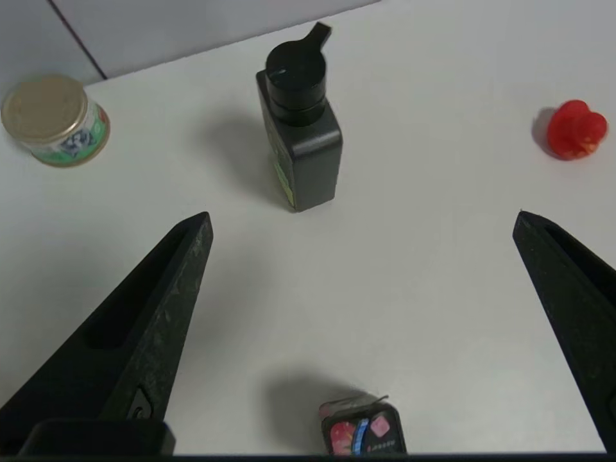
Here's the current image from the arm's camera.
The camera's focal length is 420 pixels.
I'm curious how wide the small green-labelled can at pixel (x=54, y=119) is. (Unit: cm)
6.2
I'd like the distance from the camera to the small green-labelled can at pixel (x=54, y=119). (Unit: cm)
31.6
